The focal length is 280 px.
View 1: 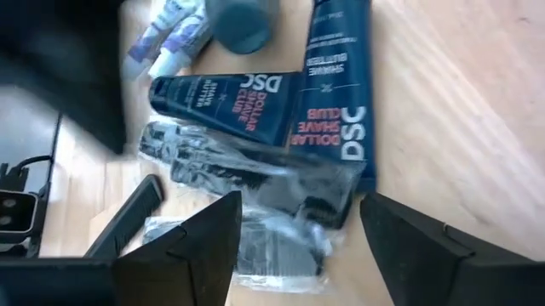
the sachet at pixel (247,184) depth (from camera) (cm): 14.4
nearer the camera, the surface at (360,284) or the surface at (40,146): surface at (360,284)
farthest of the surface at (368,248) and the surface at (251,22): surface at (251,22)
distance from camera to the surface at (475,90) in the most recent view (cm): 10.5
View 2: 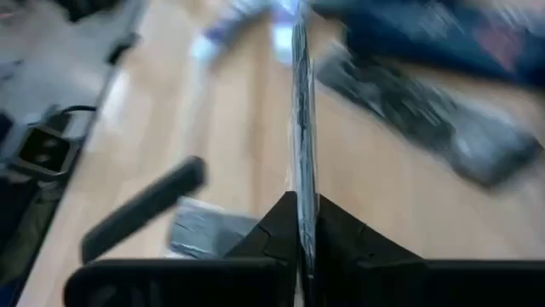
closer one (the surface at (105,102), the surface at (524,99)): surface at (524,99)
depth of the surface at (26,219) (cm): 28.4
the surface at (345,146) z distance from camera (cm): 15.4
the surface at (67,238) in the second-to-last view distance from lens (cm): 24.8
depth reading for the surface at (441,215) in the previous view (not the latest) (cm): 9.9
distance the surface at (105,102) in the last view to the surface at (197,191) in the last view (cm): 23.6
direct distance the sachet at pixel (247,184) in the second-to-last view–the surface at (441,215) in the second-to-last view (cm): 8.7
